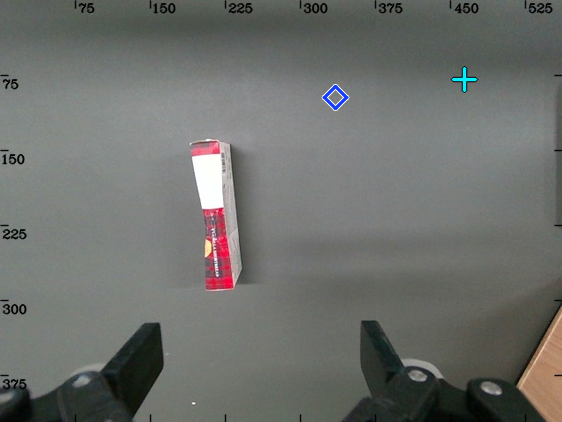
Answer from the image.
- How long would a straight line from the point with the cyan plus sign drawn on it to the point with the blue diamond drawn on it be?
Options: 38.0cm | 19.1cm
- 19.1cm
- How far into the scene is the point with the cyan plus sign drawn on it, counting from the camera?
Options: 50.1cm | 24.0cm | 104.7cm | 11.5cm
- 50.1cm
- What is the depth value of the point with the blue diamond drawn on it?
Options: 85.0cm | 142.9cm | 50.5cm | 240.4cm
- 50.5cm
